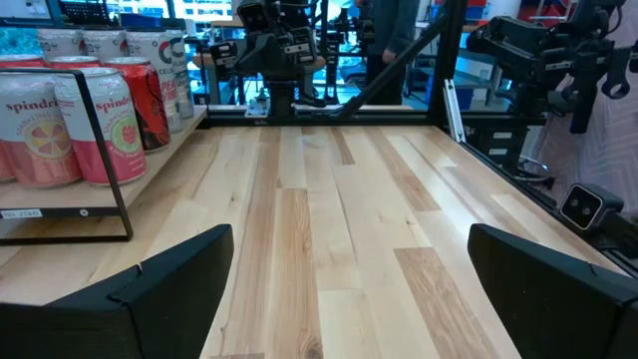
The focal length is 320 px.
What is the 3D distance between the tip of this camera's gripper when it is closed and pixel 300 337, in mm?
169

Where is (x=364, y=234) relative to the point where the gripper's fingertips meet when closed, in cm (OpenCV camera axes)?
(3.9, 4.3, 26.4)

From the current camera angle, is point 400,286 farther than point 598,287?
Yes

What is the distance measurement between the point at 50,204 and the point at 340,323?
12.16 inches

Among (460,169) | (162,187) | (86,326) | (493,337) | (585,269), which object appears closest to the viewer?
(86,326)

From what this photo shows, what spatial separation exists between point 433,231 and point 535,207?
0.18m

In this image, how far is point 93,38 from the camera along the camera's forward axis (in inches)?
17.10

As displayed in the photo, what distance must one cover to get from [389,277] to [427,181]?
0.24 m

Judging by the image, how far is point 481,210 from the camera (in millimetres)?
424

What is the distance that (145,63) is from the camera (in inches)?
16.09

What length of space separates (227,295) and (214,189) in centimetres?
21.2

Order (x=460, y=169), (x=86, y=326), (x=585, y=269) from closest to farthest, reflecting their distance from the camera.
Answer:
(x=86, y=326)
(x=585, y=269)
(x=460, y=169)

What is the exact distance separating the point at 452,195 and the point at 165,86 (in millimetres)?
439

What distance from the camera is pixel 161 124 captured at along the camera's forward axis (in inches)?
17.57

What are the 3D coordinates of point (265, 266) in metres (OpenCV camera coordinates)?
(-0.054, 0.082, 0.312)

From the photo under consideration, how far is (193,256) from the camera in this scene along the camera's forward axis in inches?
3.17

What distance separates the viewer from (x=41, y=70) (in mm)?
303

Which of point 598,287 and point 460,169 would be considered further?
point 460,169

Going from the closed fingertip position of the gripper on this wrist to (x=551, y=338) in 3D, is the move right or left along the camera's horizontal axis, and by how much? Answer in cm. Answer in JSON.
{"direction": "right", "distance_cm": 4.3}

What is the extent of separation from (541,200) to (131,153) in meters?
0.54

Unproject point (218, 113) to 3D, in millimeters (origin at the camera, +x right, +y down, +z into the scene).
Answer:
(-236, -156, 736)

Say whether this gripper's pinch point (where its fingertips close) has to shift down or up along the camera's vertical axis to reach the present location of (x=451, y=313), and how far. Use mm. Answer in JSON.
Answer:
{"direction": "down", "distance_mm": 92}

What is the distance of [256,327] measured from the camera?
0.25 metres

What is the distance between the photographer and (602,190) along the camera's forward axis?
389 mm

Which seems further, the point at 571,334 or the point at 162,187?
the point at 162,187

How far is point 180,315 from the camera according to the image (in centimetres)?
7.5

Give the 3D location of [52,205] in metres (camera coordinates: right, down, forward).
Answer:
(-0.271, 0.025, 0.321)
